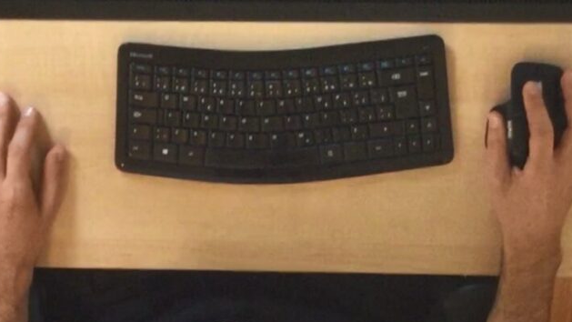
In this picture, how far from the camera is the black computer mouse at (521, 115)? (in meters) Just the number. 1.39
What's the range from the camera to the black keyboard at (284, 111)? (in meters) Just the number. 1.42
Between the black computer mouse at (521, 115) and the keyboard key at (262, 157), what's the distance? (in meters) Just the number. 0.22
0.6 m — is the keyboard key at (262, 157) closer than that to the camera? No
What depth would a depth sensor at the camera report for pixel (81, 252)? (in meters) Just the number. 1.48
